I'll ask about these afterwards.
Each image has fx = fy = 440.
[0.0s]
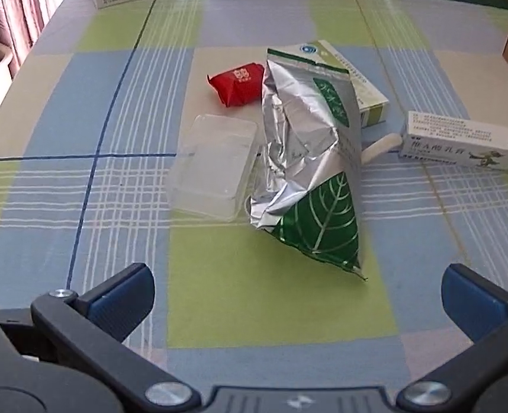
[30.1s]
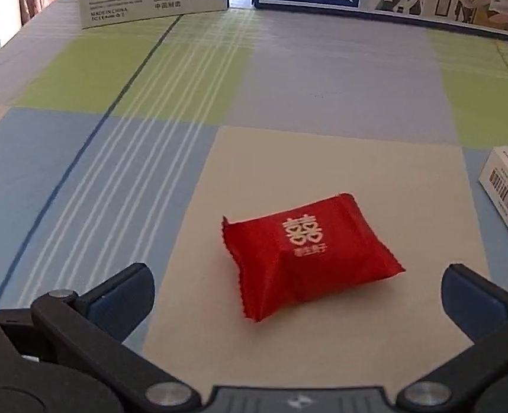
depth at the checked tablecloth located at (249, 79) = 28.5 centimeters
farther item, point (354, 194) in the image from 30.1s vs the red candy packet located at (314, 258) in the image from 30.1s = point (354, 194) in the image from 30.1s
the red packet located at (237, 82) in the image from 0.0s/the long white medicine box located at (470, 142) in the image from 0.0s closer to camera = the long white medicine box
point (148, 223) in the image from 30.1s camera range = 20.4 centimeters
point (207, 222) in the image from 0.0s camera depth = 32.8 centimeters
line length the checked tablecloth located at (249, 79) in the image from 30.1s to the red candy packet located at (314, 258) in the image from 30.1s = 16.1 centimeters
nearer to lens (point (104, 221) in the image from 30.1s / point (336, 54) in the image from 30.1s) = point (104, 221) in the image from 30.1s
